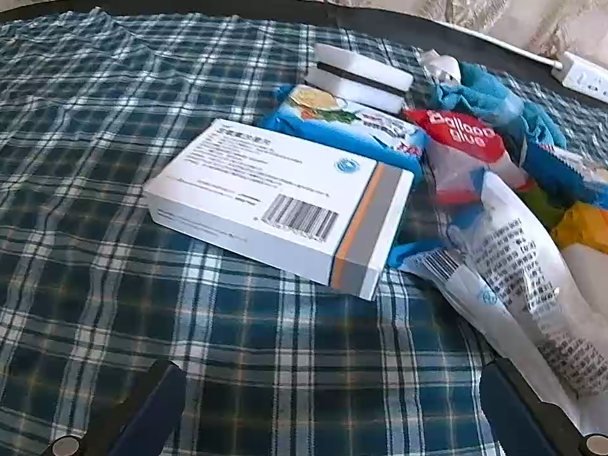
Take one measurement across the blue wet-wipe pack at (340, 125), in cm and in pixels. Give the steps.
Real span ≈ 8.0 cm
Opposite edges: (280, 104), (422, 154)
Apparent span = sqrt((422 - 280)^2 + (154 - 104)^2) = 151 px
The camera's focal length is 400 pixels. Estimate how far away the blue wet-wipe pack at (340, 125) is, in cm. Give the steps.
Distance from the camera = focal length * real span / apparent span = 400 * 8.0 / 151 = 21.2 cm
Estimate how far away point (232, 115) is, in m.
0.222
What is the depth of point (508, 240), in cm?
13.5
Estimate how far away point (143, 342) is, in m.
0.127
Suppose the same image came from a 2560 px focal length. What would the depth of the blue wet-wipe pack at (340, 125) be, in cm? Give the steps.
Distance from the camera = focal length * real span / apparent span = 2560 * 8.0 / 151 = 135.6 cm
